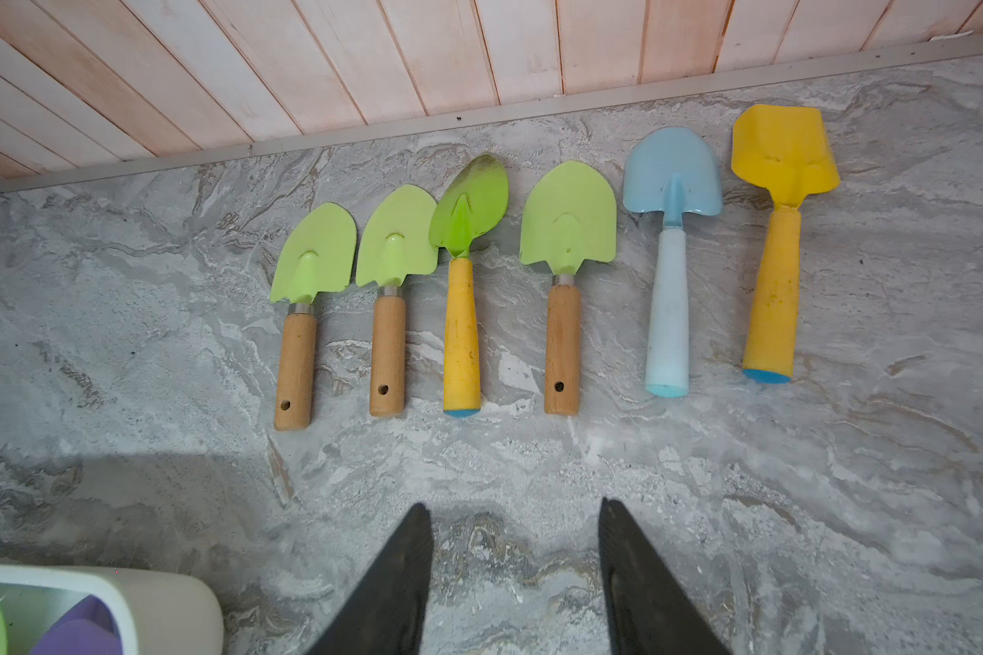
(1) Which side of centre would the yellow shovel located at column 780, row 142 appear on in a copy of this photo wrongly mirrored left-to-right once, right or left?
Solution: left
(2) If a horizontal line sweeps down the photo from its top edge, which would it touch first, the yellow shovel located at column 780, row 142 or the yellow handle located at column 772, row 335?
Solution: the yellow shovel
